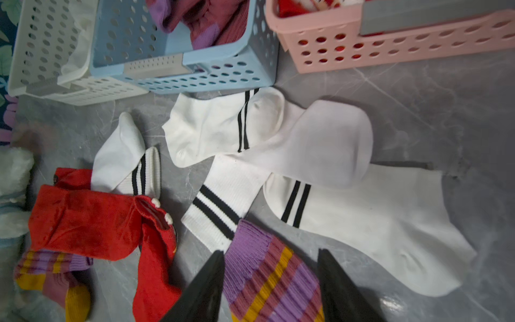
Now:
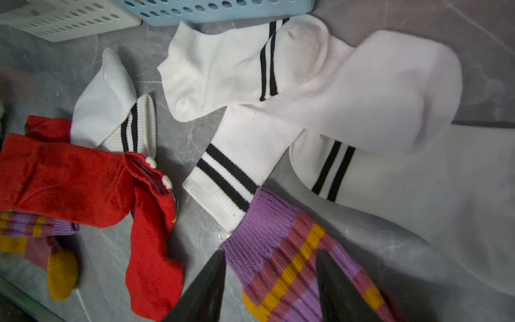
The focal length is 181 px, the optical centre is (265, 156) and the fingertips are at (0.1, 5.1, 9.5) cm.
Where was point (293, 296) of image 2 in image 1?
[268, 309]
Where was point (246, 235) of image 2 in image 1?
[232, 260]
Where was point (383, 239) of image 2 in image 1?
[338, 256]
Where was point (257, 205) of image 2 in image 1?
[239, 234]
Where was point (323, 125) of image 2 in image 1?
[285, 169]
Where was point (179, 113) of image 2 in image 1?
[178, 160]
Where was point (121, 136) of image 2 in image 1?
[132, 181]
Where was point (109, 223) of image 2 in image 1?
[120, 256]
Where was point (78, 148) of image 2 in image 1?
[97, 193]
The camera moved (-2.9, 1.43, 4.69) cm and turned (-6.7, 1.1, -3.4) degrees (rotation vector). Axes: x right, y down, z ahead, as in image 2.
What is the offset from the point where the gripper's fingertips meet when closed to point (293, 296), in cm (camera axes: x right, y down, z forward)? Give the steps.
Match in image 1: (268, 309)
Lens distortion: small
Without the rotation = (268, 309) rotated by (6.7, -1.1, 3.4) degrees = (257, 276)
Parallax in x = 257 - 293 = -36 px
Pixels from centre = 257 - 265 = -8 px
Depth = (focal length · move right - pixels from centre · move ahead) / parallax = (181 · (-2.9) - (-8) · 4.69) / (-36) = (-524.9 - (-37.52)) / (-36) = -487.38 / (-36) = 13.5 cm
Right of the camera ≈ 2.1 cm
Down from the camera ≈ 9.7 cm
From the fingertips = (right, down, depth) - fingertips = (2.1, 9.7, 13.5) - (0.1, 5.1, 9.5) = (2.0, 4.6, 4.0) cm
Between the fingers? no
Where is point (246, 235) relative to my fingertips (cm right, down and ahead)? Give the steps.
Match in image 1: (232, 260)
Lens distortion: small
Without the rotation = (232, 260) rotated by (6.7, -1.1, 3.4) degrees = (225, 232)
Parallax in x = 225 - 246 = -21 px
Pixels from centre = 225 - 265 = -40 px
Depth = (focal length · move right - pixels from centre · move ahead) / parallax = (181 · (-2.9) - (-40) · 4.69) / (-21) = (-524.9 - (-187.6)) / (-21) = -337.3 / (-21) = 16.1 cm
Right of the camera ≈ -1.7 cm
Down from the camera ≈ 6.5 cm
From the fingertips = (right, down, depth) - fingertips = (-1.7, 6.5, 16.1) - (0.1, 5.1, 9.5) = (-1.8, 1.4, 6.6) cm
Between the fingers? no
